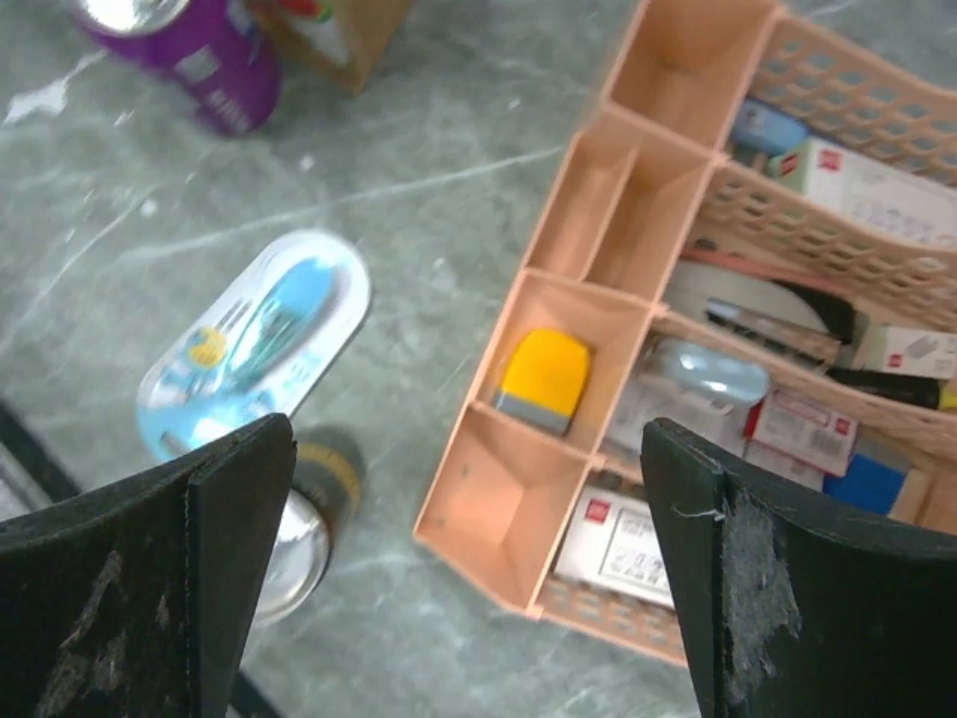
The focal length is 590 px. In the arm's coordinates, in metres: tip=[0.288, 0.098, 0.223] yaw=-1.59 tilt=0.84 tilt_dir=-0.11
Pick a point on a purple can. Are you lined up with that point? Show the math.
Purple can: pixel (204, 48)
Where the gripper would land, going straight down: (449, 365)
Error right in the image ≈ -0.108 m
Error up in the image ≈ 0.143 m
Image right, in the arm's axes = (cos(yaw), sin(yaw)) = (cos(-1.59), sin(-1.59)) = (-0.019, -1.000)
Image up, in the arm's axes = (-sin(yaw), cos(yaw)) = (1.000, -0.019)
Move = error right * image right + error up * image up = -0.108 * (-0.019, -1.000) + 0.143 * (1.000, -0.019) = (0.145, 0.105) m
Goal = tip + move = (0.288, 0.098) + (0.145, 0.105) = (0.433, 0.203) m
Distance to move = sqrt(0.145^2 + 0.105^2) = 0.179 m
Lined up (within 0.02 m)? 0.179 >= 0.02, so no
